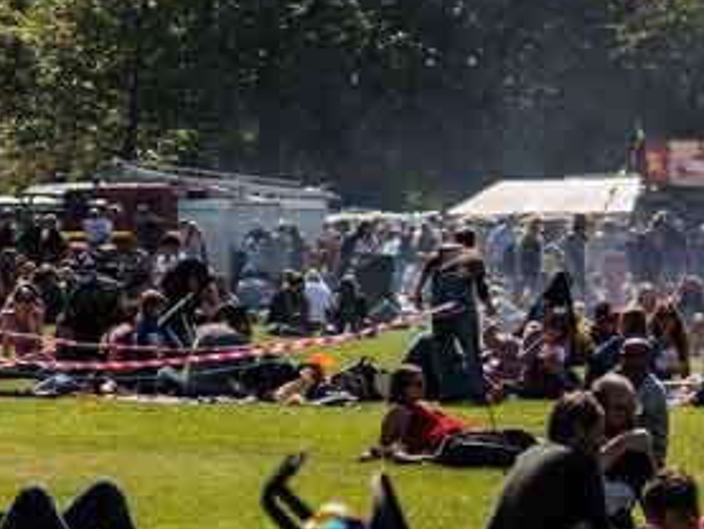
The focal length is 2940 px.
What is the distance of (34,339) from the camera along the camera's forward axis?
32.3m

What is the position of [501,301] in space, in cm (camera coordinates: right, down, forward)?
(196, 48, 3848)

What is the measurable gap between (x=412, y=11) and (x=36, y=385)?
4347cm

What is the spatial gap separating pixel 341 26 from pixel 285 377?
43445 millimetres

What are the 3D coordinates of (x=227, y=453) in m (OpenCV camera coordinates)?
(-0.98, 1.50, 23.35)

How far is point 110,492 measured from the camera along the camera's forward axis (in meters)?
14.6

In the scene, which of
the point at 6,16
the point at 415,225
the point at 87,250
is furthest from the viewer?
the point at 6,16

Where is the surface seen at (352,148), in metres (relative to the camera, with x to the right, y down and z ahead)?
(0.00, -2.94, 74.99)

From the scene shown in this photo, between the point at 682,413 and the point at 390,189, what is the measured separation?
48602 mm

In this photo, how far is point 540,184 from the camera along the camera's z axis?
5978 centimetres

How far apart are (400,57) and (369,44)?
841mm

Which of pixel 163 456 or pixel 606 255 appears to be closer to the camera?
pixel 163 456

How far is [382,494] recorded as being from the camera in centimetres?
842

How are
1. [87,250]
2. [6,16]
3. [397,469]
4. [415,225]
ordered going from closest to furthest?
[397,469]
[87,250]
[415,225]
[6,16]

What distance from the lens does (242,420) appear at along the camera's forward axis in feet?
87.0

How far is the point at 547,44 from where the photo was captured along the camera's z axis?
7520 centimetres

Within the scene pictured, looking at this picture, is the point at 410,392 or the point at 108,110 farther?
the point at 108,110

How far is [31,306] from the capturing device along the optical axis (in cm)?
3430

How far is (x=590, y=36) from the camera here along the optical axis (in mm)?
75761

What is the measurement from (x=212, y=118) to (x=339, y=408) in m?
45.3

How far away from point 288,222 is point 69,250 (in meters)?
11.0

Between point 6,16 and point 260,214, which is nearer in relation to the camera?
point 260,214

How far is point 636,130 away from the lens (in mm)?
78997
